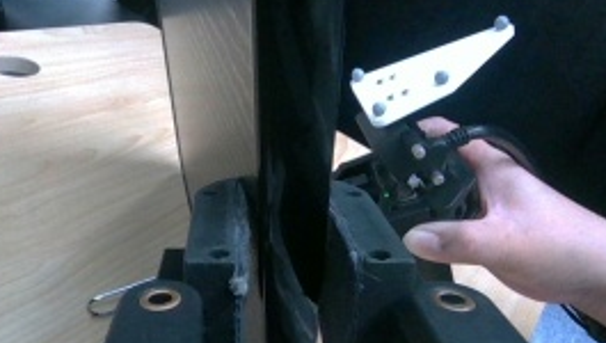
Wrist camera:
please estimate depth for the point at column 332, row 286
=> Approximately 0.084m.
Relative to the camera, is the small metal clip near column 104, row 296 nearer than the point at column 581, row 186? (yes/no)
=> Yes.
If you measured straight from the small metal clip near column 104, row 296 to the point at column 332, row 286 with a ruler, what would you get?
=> Approximately 0.234m.
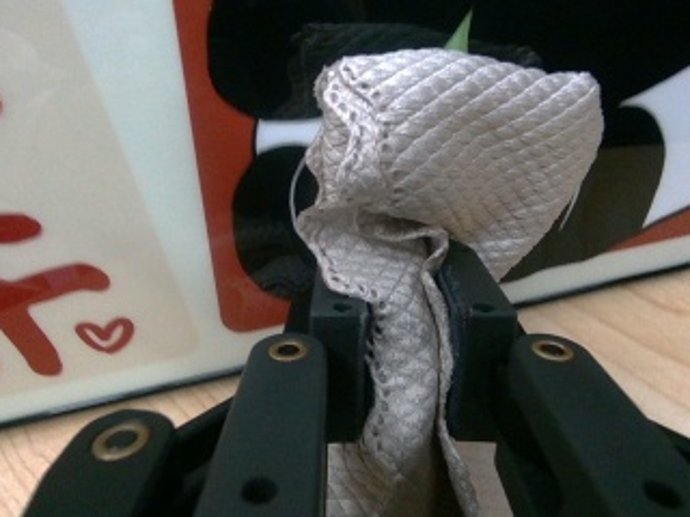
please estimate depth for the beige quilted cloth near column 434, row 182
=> Approximately 0.083m.
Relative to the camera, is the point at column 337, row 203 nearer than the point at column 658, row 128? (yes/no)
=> Yes.
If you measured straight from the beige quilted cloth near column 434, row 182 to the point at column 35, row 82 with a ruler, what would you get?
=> Approximately 0.068m.
